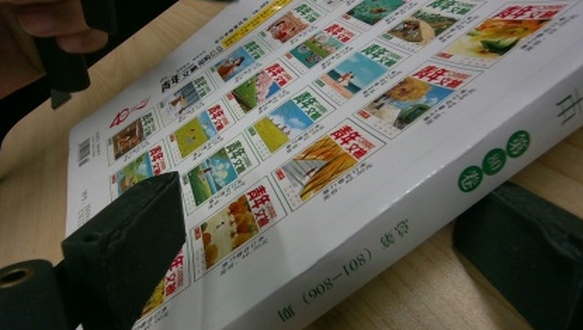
Weighing point (x=228, y=319) against the book near (x=311, y=138) for camera distance, the nearer is point (x=228, y=319).
Point (x=228, y=319) and the book near (x=311, y=138) sit about 59 mm from each other.
Measured point to point, point (x=419, y=223) and point (x=483, y=84) are 44 mm apart.
From the viewpoint of this photo, point (x=482, y=299) is 87 mm away.
The range from the camera to point (x=335, y=313) is 100 mm.
Relative to the camera, point (x=472, y=284) sits at a depth of 90 mm.
The camera sees point (x=318, y=202) at a depth of 85 mm.
Point (x=483, y=84) lies at roughly 84 mm from the camera.
